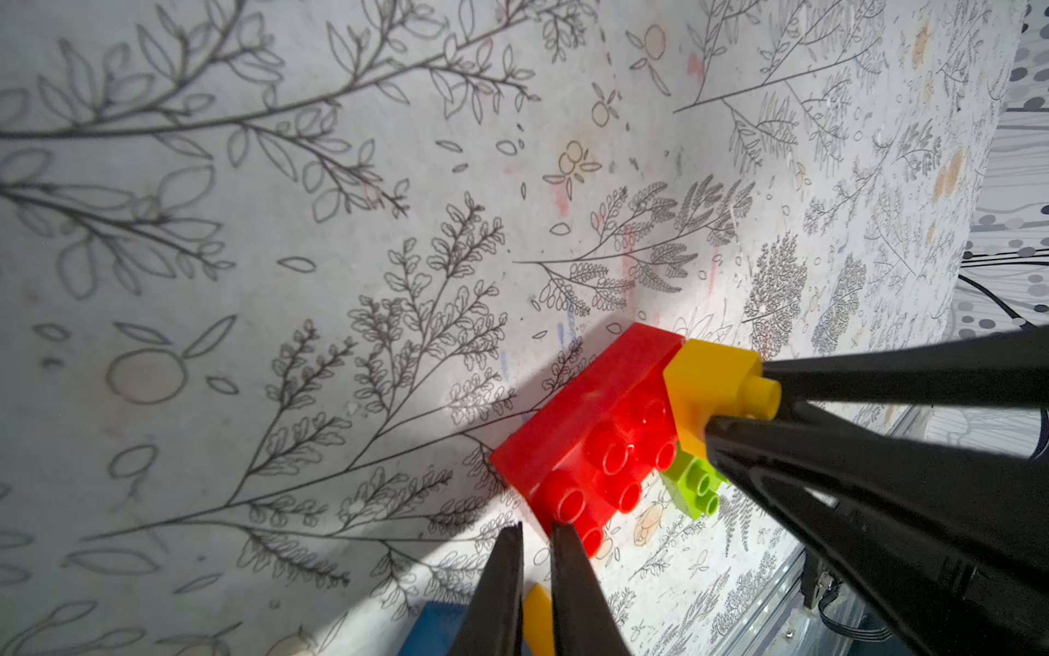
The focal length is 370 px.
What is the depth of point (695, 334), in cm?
14.6
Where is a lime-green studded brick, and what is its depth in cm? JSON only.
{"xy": [694, 481], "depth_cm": 14.6}
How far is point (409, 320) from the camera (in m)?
0.082
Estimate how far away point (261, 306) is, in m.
0.066
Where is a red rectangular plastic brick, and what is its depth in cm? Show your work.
Pixel: (581, 456)
Edges: (569, 384), (649, 473)
Size in pixels = √((649 - 569)² + (473 - 384)²) = 120 px
Actual size ≈ 3.3 cm
Distance = focal length · actual size / size in pixels = 370 · 3.3 / 120 = 10.2 cm
